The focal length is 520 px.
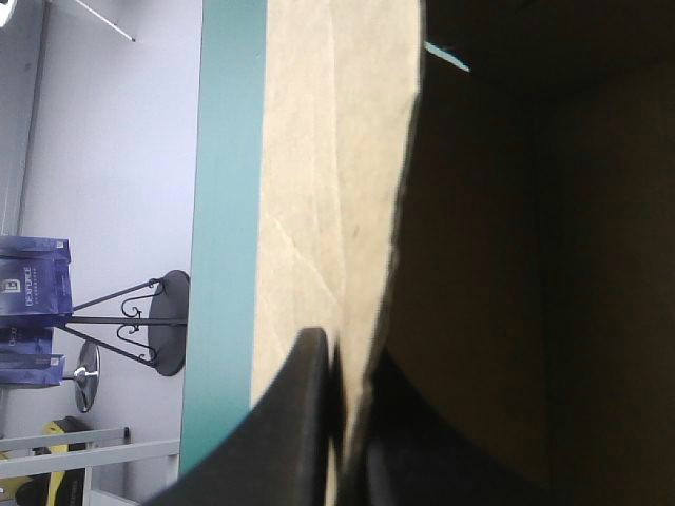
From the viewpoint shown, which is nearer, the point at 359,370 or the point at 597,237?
the point at 359,370

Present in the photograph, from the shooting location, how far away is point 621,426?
23.2cm

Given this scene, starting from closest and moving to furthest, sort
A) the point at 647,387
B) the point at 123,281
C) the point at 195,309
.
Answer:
the point at 647,387, the point at 195,309, the point at 123,281

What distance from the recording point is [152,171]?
3458mm

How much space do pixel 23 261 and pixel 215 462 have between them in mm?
3097

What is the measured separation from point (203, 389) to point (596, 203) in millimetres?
445

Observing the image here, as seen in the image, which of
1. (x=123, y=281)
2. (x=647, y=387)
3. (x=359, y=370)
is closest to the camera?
(x=359, y=370)

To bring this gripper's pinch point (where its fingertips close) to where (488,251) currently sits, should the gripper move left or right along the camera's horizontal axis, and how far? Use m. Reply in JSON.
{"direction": "right", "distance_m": 0.072}

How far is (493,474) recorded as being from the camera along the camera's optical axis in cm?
6.3

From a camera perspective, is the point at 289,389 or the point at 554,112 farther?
the point at 554,112

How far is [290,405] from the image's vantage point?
0.083 m

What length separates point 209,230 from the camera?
0.605 meters

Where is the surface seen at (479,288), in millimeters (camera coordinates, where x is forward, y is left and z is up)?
(239, -67, -28)

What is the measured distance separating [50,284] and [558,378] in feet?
9.881

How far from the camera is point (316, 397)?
0.086m

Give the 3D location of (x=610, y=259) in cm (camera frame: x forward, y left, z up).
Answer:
(24.4, -12.8, -1.5)

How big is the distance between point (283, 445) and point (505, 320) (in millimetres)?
196

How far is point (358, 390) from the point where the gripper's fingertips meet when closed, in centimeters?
3.3

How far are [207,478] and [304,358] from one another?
0.036 metres

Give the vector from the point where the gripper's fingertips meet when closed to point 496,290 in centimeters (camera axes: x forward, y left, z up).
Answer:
(12.6, -7.5, 0.2)

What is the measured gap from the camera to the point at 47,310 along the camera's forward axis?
2753 mm

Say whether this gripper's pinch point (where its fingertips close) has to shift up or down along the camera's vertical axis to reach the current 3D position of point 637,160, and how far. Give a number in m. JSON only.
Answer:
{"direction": "up", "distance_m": 0.062}

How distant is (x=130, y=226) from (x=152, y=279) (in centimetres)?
55.3

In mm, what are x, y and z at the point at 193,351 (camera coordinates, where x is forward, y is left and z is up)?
(589, 157, -140)

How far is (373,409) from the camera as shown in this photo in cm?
8.1

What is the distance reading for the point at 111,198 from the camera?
3.847m
